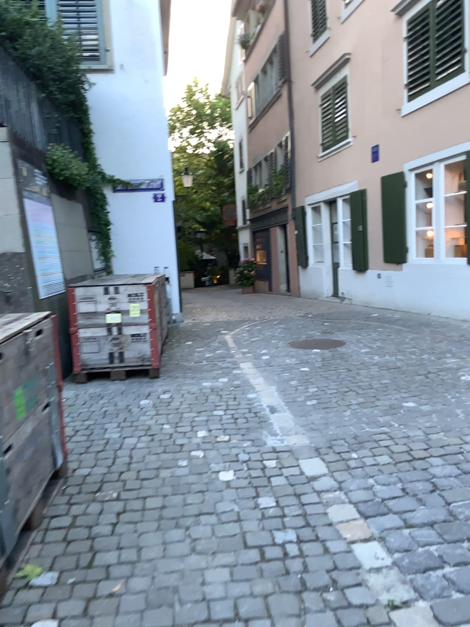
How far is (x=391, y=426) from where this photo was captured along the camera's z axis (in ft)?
11.4

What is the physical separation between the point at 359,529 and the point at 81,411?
2.55m

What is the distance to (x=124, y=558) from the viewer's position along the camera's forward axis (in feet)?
7.16

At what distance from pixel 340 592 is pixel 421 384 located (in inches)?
106

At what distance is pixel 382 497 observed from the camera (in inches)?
101

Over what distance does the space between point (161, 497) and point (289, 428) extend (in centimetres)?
118

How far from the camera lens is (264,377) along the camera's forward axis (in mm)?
4980

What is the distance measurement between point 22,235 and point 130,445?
2.32m

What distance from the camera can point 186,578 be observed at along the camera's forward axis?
2.03 metres

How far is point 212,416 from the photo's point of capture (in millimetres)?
3887

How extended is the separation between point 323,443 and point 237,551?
1.24m

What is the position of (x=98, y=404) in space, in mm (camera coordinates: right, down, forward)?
(-1133, 811, 4316)

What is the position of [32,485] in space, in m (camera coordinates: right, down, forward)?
(-0.96, 0.84, 2.45)

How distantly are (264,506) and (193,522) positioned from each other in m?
0.35

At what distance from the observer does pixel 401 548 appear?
2.14m

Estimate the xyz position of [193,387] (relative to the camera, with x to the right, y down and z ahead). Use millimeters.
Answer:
(-368, 729, 4707)

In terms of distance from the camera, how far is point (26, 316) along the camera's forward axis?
2588mm

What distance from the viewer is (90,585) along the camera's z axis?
202 cm
